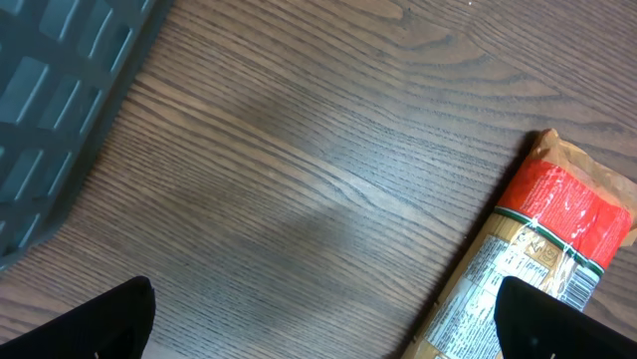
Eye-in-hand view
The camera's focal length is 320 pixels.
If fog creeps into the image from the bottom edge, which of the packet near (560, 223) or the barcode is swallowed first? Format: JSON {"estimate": "the barcode"}
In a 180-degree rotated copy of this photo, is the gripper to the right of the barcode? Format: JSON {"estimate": "yes"}
